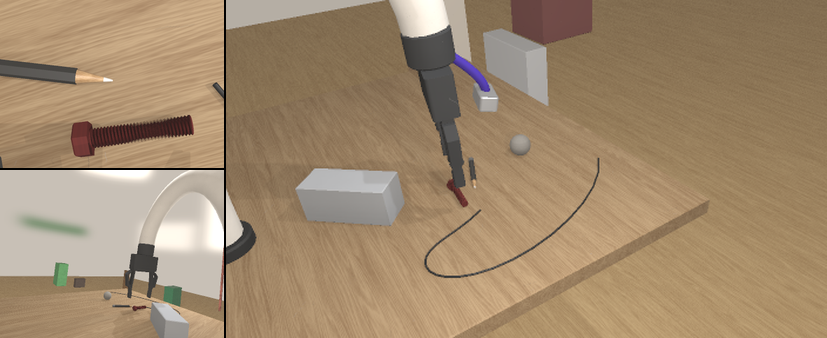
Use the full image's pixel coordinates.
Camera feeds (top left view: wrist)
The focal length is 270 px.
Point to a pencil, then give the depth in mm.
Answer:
(36,71), 154 mm

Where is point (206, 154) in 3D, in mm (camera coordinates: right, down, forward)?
(58, 43, 166)

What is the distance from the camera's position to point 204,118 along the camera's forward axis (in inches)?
6.34

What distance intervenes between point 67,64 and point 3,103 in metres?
0.05

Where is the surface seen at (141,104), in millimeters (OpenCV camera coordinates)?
(18, 12, 163)

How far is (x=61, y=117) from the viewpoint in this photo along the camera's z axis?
169mm

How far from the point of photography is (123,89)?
162 millimetres

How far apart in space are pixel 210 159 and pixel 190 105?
0.04m

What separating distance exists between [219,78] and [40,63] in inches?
4.14

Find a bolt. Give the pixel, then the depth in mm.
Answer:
(125, 133), 152 mm

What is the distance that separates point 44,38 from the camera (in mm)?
159

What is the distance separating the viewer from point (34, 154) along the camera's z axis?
0.17 m

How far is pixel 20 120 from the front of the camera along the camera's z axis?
0.17 metres

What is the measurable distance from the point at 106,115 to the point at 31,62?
5.4 centimetres

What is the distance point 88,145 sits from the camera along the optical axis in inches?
5.93

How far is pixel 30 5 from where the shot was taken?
6.15 inches
